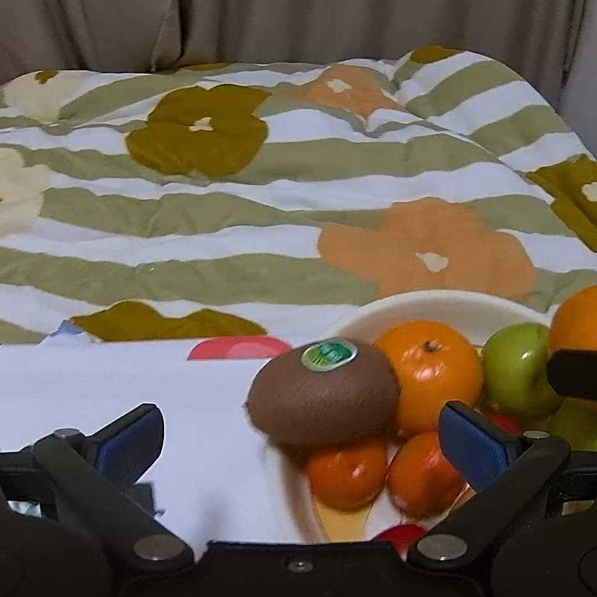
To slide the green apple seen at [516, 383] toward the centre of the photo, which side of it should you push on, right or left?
Right.
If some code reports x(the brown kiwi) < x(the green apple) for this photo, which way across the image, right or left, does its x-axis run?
Right.
